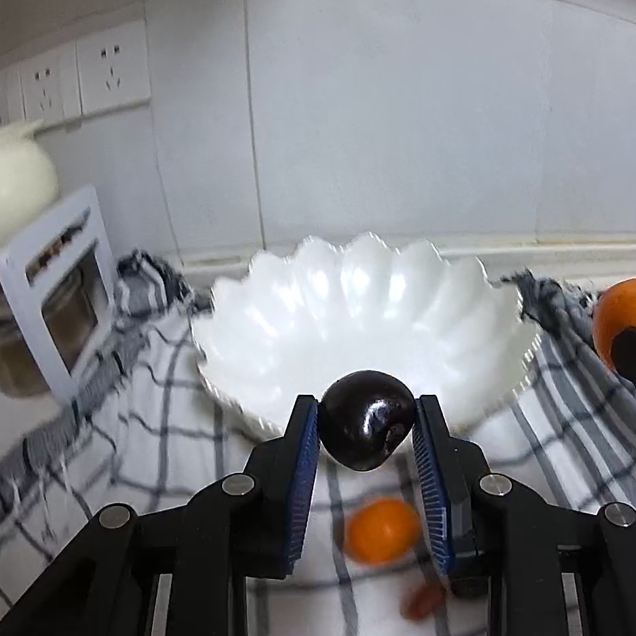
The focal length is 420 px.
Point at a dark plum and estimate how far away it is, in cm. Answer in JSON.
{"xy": [366, 419], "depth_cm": 10.9}
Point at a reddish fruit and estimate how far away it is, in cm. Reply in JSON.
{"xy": [422, 603], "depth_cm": 18.8}
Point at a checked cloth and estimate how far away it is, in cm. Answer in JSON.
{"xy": [153, 450], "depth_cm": 28.9}
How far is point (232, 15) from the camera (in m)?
0.327
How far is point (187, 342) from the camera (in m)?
0.413
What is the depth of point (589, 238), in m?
0.517
